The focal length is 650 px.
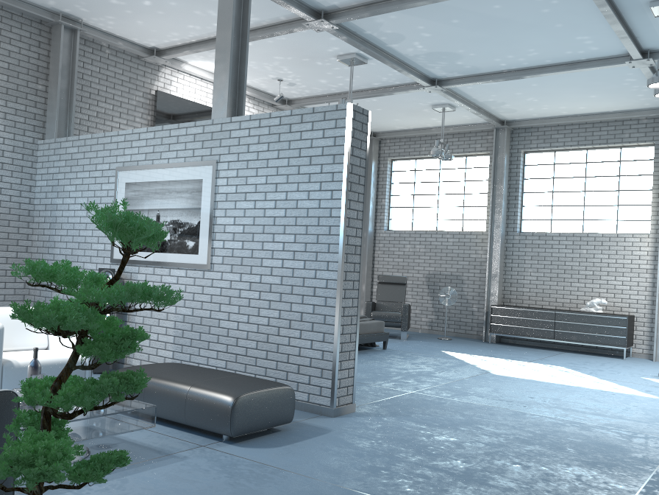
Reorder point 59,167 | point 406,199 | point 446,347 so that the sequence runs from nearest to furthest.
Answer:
1. point 59,167
2. point 446,347
3. point 406,199

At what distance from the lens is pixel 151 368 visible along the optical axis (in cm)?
491

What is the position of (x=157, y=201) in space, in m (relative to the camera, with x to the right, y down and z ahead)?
(-1.71, -0.46, 6.49)

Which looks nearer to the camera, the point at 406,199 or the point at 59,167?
the point at 59,167

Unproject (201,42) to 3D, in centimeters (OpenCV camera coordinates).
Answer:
(-165, -264, 845)

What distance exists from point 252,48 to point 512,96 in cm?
416

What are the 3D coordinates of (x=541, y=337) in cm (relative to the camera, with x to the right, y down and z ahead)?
(356, 151, 1092)

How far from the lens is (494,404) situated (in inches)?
238

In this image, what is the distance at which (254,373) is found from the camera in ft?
18.5

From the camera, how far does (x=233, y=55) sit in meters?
6.23

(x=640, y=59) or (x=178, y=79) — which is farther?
(x=178, y=79)

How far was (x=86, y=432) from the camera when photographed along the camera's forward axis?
3647 mm

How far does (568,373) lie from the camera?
27.2 feet

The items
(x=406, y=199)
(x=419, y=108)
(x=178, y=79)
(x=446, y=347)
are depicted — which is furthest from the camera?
(x=406, y=199)

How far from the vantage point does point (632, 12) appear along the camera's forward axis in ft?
22.4

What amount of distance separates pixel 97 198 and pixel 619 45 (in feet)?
20.6

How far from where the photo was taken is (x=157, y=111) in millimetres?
9092

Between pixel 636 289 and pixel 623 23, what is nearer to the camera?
pixel 623 23

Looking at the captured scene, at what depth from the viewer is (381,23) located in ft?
24.6

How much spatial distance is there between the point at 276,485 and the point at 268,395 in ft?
3.29

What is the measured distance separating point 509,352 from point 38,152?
7.34 meters

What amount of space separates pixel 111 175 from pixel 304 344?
3.10 meters

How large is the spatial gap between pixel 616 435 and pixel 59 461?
4.68m
